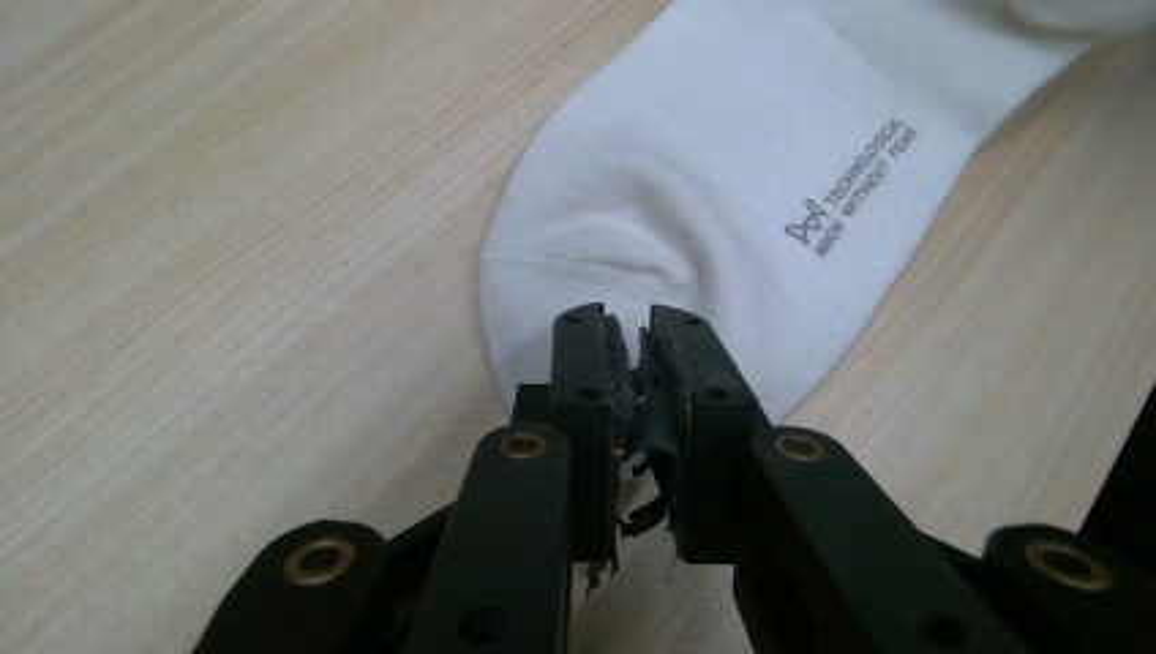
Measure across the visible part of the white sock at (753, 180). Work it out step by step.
Real span ~ 8.1 cm
Edges: (609, 66), (887, 286)
Span in pixels = sqrt((887 - 609)**2 + (286 - 66)**2) = 355 px
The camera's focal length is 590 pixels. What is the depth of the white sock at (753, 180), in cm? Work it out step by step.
Distance from the camera = focal length * real span / span in pixels = 590 * 8.1 / 355 = 13.5 cm
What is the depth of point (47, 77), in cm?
12.8
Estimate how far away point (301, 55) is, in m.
0.136
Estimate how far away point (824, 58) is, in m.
0.146
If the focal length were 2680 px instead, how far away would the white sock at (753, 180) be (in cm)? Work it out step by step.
Distance from the camera = focal length * real span / span in pixels = 2680 * 8.1 / 355 = 61.1 cm
